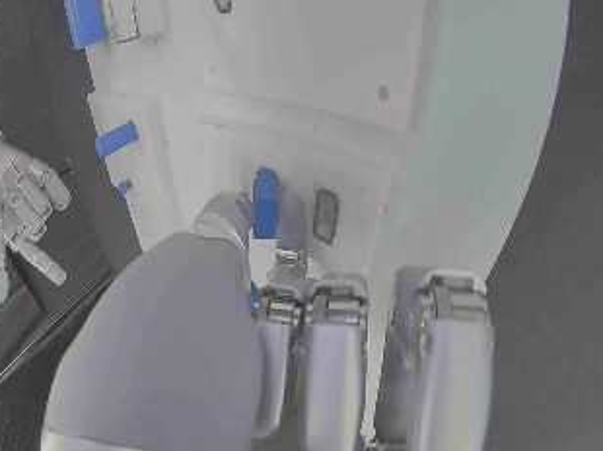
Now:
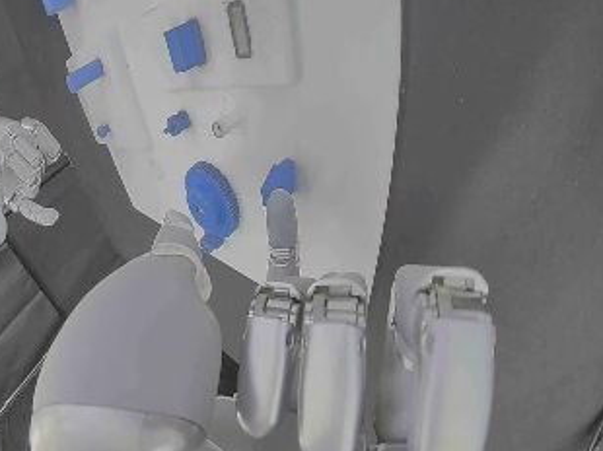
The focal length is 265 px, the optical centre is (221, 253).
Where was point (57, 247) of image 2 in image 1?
[45, 243]
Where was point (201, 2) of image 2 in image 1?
[287, 163]
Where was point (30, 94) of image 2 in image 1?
[33, 81]
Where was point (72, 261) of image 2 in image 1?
[60, 259]
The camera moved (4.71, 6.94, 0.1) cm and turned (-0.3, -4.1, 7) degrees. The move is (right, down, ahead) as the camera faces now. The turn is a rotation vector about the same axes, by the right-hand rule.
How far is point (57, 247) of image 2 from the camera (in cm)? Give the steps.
Match in image 1: (45, 243)
Lens distortion: too large to triangulate
Depth ≈ 107.0 cm
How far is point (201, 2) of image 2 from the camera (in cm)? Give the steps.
Match in image 1: (287, 163)
Lens distortion: too large to triangulate
Depth ≈ 12.1 cm
